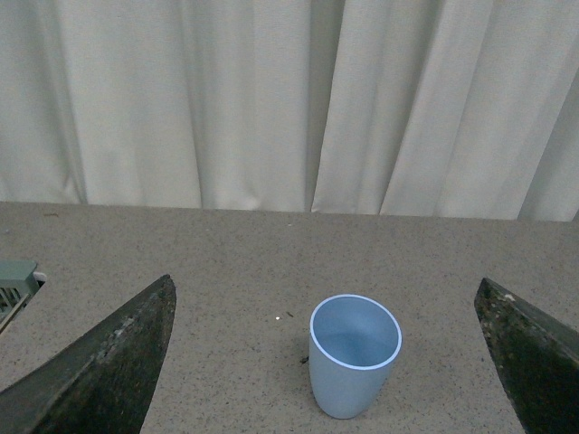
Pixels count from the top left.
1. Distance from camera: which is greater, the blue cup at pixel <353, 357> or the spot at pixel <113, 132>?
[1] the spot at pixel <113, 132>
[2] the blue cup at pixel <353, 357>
[1] the spot at pixel <113, 132>
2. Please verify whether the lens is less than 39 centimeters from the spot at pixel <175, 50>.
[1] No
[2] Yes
[1] No
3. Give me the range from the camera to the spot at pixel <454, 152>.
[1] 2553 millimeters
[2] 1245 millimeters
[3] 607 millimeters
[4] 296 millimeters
[3] 607 millimeters
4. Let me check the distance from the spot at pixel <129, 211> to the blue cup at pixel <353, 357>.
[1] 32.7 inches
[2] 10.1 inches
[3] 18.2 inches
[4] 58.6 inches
[3] 18.2 inches
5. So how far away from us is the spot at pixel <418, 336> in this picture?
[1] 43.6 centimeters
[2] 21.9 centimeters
[1] 43.6 centimeters
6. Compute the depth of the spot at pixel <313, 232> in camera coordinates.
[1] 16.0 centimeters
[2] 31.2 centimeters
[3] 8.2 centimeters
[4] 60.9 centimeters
[4] 60.9 centimeters
